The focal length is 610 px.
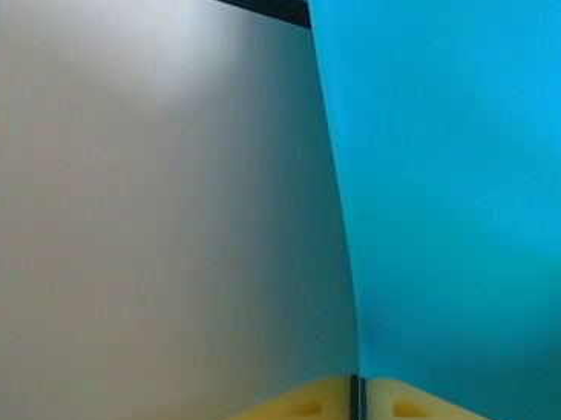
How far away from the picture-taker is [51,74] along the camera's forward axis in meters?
0.07

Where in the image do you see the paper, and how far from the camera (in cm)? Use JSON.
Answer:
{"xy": [521, 169], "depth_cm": 10.3}

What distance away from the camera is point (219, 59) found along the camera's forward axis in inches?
3.41

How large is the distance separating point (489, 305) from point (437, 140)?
0.03m

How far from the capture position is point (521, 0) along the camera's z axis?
9.7cm

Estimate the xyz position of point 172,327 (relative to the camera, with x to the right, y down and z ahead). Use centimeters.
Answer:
(-1.5, 1.7, 8.9)

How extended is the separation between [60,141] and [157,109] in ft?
0.04

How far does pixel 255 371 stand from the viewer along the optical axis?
0.10 meters

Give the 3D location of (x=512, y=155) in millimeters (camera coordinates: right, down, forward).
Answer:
(41, -10, 103)

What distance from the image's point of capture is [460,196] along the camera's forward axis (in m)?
0.10

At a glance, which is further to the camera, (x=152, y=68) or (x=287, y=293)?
(x=287, y=293)

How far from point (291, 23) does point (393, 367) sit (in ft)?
0.21

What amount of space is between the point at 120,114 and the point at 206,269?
26 millimetres

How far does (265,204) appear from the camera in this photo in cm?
9.6

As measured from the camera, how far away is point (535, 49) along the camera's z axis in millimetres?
99

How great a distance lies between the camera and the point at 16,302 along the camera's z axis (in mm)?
75

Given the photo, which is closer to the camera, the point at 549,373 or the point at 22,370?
the point at 22,370
